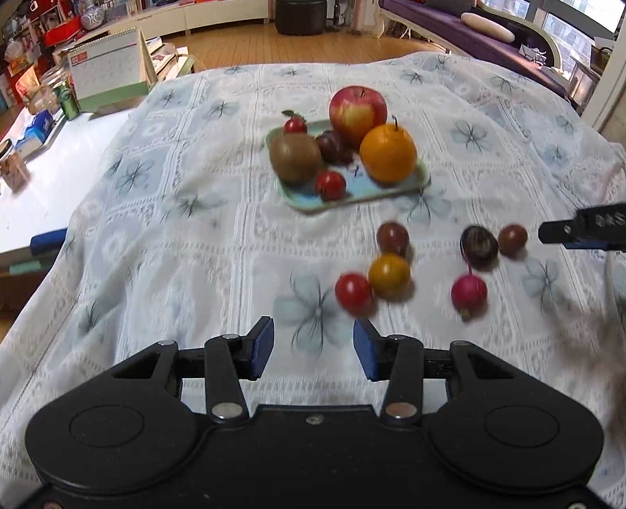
How far back from the lens is the spot at (526,347) (mm)?
231 mm.
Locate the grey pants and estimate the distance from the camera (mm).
Grey pants not found.
Find a yellow tomato. Give the pixel, then the depth in mm.
(389,274), 250 mm
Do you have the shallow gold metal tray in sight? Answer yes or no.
No.
Where in the image do you see the pale green plate, and how far from the camera (in mm)?
(411,185), 342 mm
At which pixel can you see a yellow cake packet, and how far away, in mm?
Not found.
whether the red tomato at (353,292) is farther from the viewer than the spot at (145,59)
Answer yes or no.
No.
